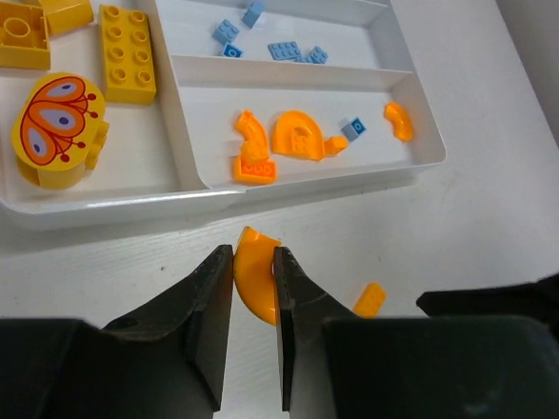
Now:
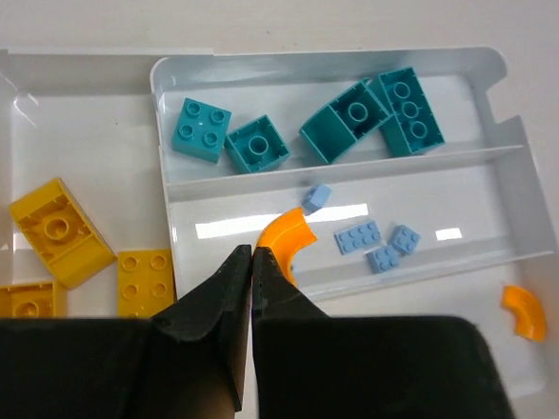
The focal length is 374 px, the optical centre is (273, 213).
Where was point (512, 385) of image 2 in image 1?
[394, 168]
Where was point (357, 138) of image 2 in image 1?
out of view
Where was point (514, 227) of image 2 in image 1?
[387, 68]
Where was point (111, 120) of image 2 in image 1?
out of view
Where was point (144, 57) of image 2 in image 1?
out of view
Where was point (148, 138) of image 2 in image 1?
out of view
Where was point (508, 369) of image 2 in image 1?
[392, 157]
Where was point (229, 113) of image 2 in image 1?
out of view
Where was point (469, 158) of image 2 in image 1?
[355, 10]
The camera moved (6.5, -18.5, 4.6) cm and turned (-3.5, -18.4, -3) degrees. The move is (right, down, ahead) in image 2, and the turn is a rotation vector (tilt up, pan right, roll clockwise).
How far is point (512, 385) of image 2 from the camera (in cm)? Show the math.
Same point in image 1: (394, 168)
Lens distortion: small
Corrected for the turn = (394, 168) rotated by (3.5, 18.4, 3) degrees = (554, 145)
Parallax in y = 145 − 385 = -240 px
Pixels from centre = 145 − 213 = -68 px
Depth = (focal length × move down − pixels from centre × move ahead) / parallax = (374 × (-18.5) − (-68) × 4.6) / (-240) = (-6919 − (-312.8)) / (-240) = -6606.2 / (-240) = 27.5 cm
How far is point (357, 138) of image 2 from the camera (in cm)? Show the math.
Same point in image 1: out of view, so can't triangulate
Estimated depth ≈ 23.8 cm
